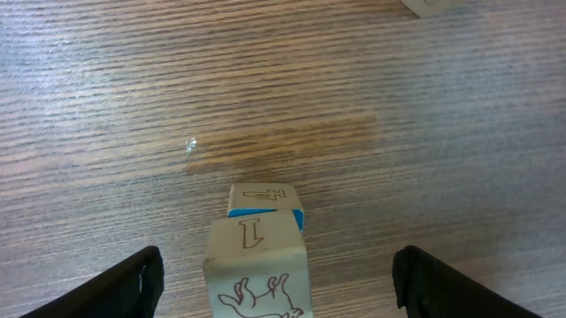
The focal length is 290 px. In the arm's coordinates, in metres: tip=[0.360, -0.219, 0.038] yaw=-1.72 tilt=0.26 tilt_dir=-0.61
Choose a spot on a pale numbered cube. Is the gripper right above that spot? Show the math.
Pale numbered cube: at (256, 263)
Going straight down, the gripper lands at: (281, 261)
Offset right in the image: about -0.009 m
Offset up in the image: about 0.006 m
Image right, in the arm's axes = (cos(yaw), sin(yaw)) = (cos(-1.72), sin(-1.72)) = (-0.149, -0.989)
Image up, in the arm's axes = (-sin(yaw), cos(yaw)) = (0.989, -0.149)
Move = offset right * image right + offset up * image up = -0.009 * (-0.149, -0.989) + 0.006 * (0.989, -0.149) = (0.007, 0.008) m
Goal = tip + move = (0.360, -0.219) + (0.007, 0.008) = (0.367, -0.211) m
Distance to move = sqrt(0.007^2 + 0.008^2) = 0.011 m
Lined up (within 0.02 m)? 0.011 < 0.02, so yes
